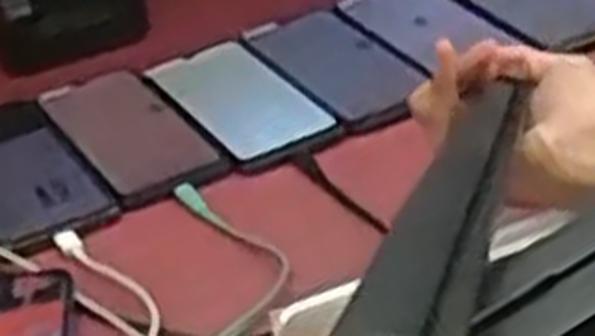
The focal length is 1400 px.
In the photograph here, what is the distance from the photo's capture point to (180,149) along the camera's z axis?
0.93 meters

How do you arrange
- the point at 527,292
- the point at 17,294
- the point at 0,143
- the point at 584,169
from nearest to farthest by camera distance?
the point at 527,292, the point at 584,169, the point at 17,294, the point at 0,143

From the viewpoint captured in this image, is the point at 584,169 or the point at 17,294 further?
the point at 17,294

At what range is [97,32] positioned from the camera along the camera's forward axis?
3.304ft

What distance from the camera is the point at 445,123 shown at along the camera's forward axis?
60.1 cm

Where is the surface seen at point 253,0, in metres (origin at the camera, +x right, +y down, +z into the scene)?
(-0.034, -0.128, 1.081)

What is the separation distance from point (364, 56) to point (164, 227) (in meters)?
0.23

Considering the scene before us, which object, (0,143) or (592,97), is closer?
(592,97)

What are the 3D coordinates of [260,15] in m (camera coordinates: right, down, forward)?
(-0.028, -0.115, 1.062)

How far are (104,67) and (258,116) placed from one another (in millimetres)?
136

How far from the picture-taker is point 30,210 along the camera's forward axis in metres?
0.82

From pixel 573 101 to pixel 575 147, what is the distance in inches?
1.28

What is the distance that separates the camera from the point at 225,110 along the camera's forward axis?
943 mm

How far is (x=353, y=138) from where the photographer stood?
0.87 m

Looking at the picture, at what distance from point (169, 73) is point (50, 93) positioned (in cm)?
8.2

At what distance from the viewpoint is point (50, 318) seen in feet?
2.39

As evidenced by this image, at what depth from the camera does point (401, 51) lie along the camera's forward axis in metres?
0.97

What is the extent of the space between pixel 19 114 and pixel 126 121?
73 mm

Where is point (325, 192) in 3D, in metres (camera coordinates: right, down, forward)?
(0.017, 0.015, 0.848)

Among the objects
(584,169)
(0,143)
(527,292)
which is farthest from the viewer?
(0,143)

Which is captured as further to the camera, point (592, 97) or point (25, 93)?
point (25, 93)

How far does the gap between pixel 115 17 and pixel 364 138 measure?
239 mm

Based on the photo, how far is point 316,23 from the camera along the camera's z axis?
100.7 centimetres
